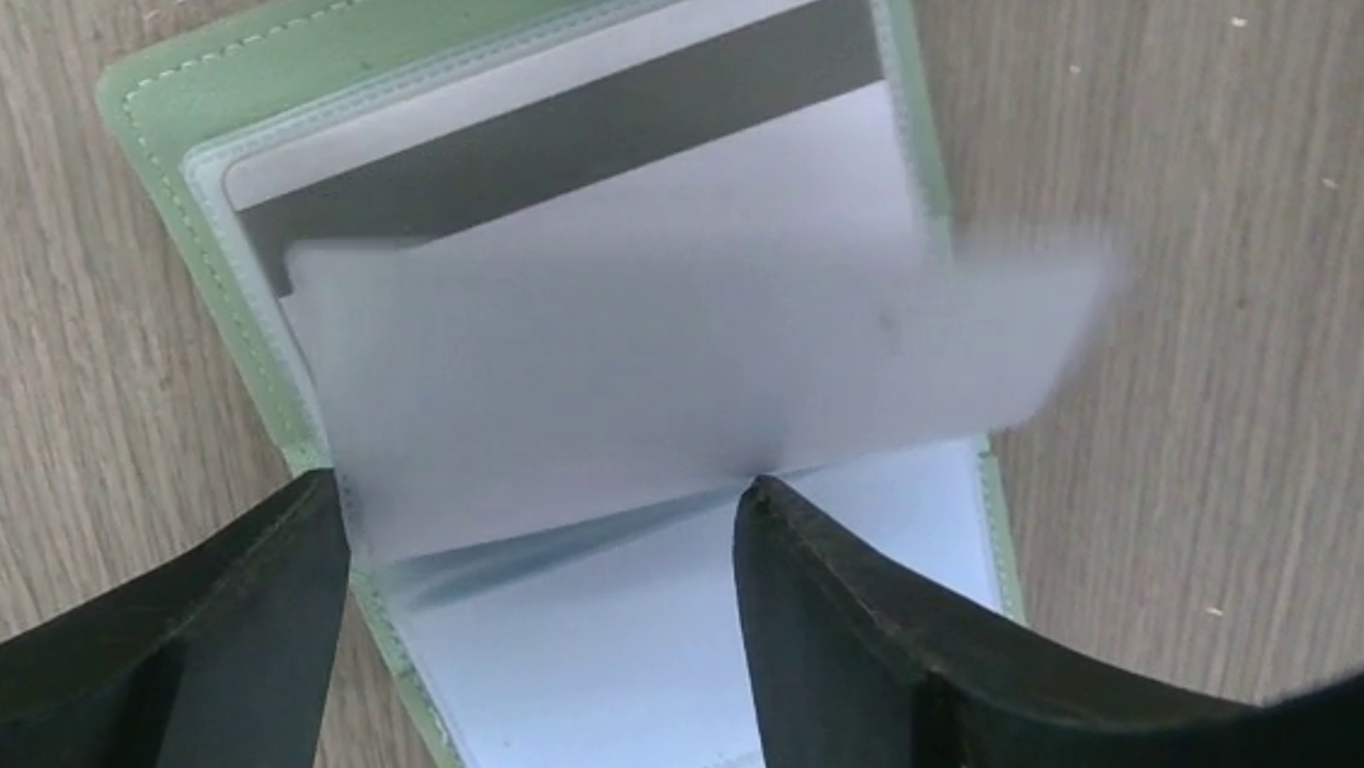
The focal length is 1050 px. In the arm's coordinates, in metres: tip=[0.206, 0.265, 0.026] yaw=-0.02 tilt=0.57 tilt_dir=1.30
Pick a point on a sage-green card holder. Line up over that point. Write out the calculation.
Sage-green card holder: at (316, 124)
Where the gripper would land: (532, 487)
Gap right in the image ~ -0.027 m
Gap up in the image ~ 0.051 m
Image right, in the arm's axes = (cos(yaw), sin(yaw)) = (cos(-0.02), sin(-0.02)) = (1.000, -0.020)
Image up, in the arm's axes = (-sin(yaw), cos(yaw)) = (0.020, 1.000)
Move = gap right * image right + gap up * image up = -0.027 * (1.000, -0.020) + 0.051 * (0.020, 1.000) = (-0.026, 0.052) m
Target = tip + move = (0.206, 0.265) + (-0.026, 0.052) = (0.180, 0.317) m
Length of the move = sqrt((-0.026)**2 + 0.052**2) = 0.058 m
Lined up before the move (within 0.02 m)? 0.058 >= 0.02, so no
